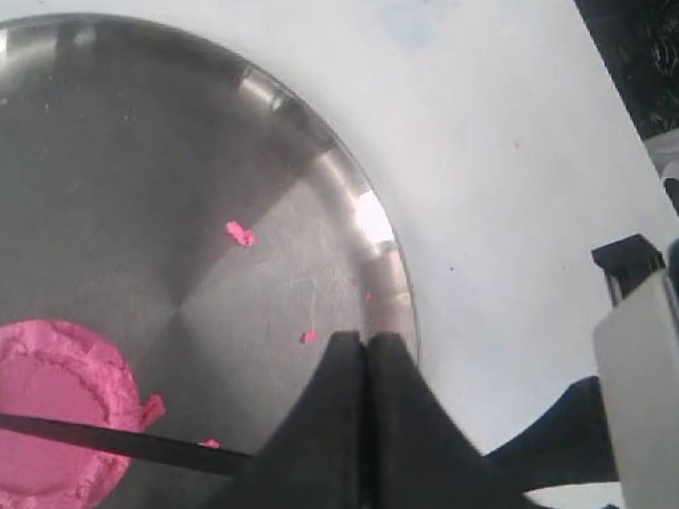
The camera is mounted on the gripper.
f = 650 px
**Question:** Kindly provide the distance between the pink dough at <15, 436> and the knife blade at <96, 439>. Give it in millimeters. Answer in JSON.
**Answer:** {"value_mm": 23}

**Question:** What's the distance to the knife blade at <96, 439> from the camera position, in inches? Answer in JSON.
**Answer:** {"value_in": 8.2}

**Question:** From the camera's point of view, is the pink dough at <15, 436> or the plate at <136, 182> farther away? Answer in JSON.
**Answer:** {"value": "plate"}

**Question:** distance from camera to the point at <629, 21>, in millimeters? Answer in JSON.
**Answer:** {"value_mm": 2770}

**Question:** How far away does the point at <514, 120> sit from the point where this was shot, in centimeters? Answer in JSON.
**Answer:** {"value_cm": 50.6}

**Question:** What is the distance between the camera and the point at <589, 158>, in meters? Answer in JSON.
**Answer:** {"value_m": 0.571}

